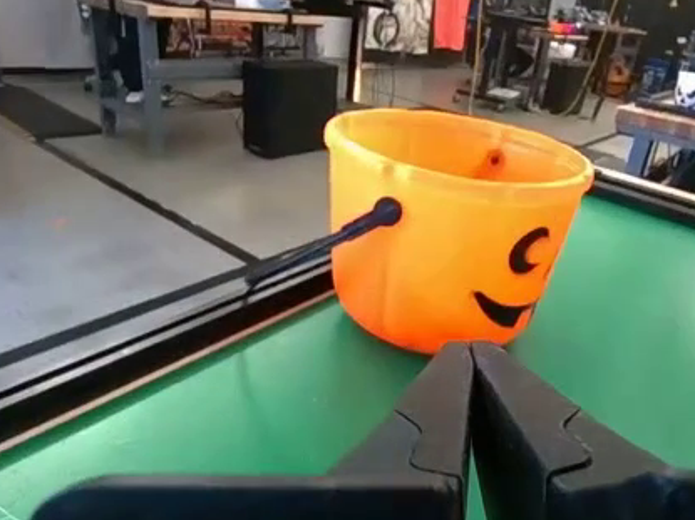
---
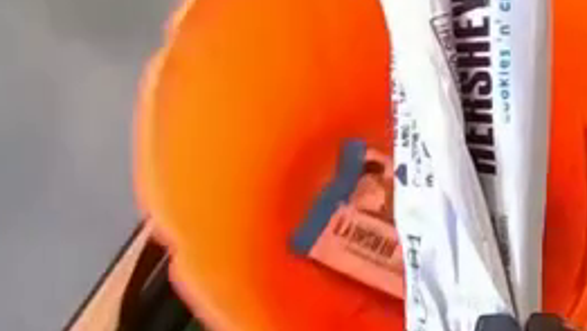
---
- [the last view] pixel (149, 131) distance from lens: 23.4 centimetres.
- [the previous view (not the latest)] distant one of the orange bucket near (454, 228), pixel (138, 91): Pixel (138, 91).
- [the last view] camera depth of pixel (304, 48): 30.9 centimetres.
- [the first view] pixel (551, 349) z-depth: 38.0 centimetres.
